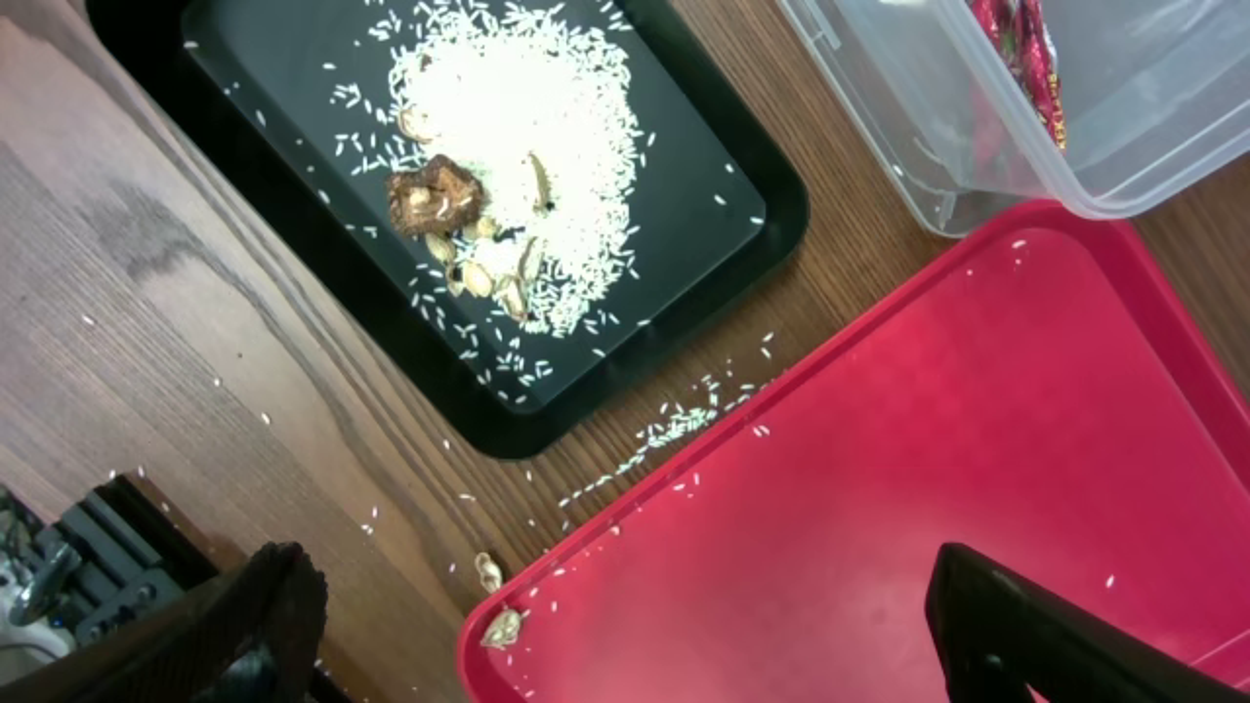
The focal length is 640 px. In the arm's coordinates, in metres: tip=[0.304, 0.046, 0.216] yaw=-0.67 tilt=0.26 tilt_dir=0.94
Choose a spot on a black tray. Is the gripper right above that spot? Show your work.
Black tray: pixel (245, 75)
Where the gripper would land: (630, 331)
Error right in the picture ≈ -0.182 m
Error up in the picture ≈ 0.120 m
Picture right, in the arm's axes = (cos(yaw), sin(yaw)) = (cos(-0.67), sin(-0.67)) = (0.784, -0.621)
Picture up, in the arm's axes = (-sin(yaw), cos(yaw)) = (0.621, 0.784)
Move = error right × picture right + error up × picture up = -0.182 × (0.784, -0.621) + 0.120 × (0.621, 0.784) = (-0.068, 0.207) m
Goal = tip + move = (0.304, 0.046) + (-0.068, 0.207) = (0.236, 0.253) m
Distance to move = √((-0.068)² + 0.207²) = 0.218 m
Lined up (within 0.02 m)? 0.218 ≥ 0.02, so no
